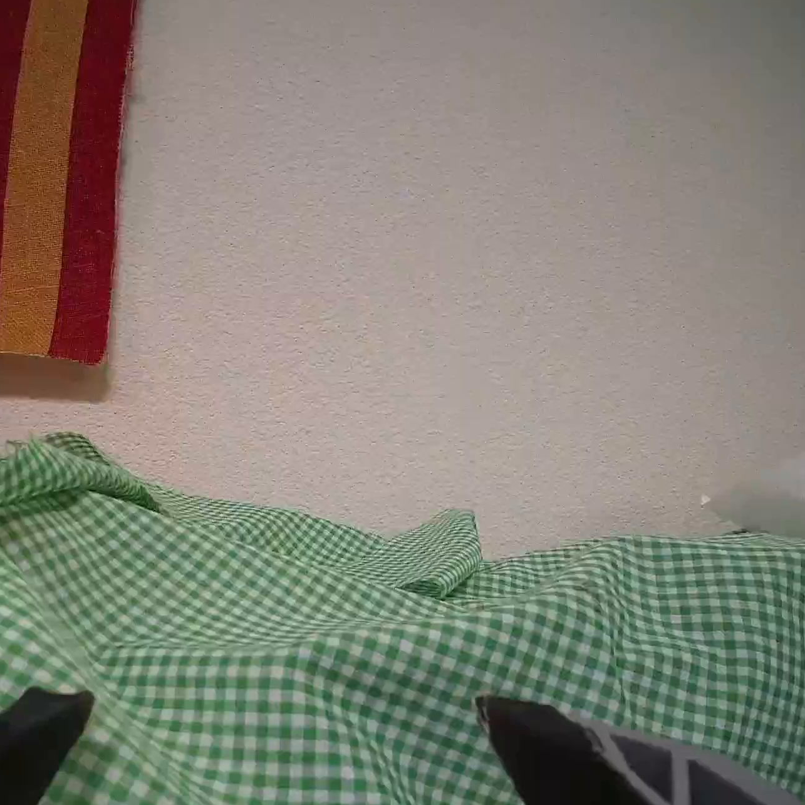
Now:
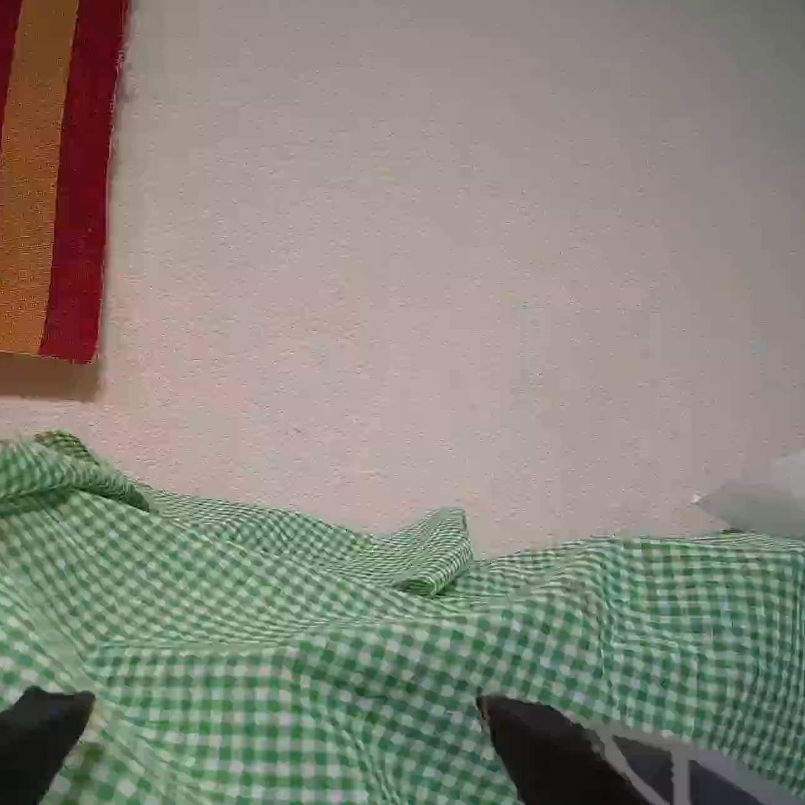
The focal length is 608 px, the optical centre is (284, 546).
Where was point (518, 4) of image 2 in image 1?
[526, 5]
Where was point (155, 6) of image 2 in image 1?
[164, 8]
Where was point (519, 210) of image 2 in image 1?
[528, 211]
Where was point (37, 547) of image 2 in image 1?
[49, 548]
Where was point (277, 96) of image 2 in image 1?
[286, 97]
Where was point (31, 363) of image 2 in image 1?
[40, 364]
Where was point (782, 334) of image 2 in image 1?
[792, 334]
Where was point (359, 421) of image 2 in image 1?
[368, 422]
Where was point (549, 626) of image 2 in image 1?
[561, 625]
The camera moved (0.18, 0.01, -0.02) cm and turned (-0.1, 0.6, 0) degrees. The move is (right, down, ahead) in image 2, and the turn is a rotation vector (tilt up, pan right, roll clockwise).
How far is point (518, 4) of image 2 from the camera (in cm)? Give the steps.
Same point in image 1: (526, 5)
Lens distortion: too large to triangulate
Estimated depth ≈ 48.8 cm
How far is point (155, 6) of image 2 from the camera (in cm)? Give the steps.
Same point in image 1: (164, 8)
Lens distortion: too large to triangulate
Estimated depth ≈ 45.4 cm
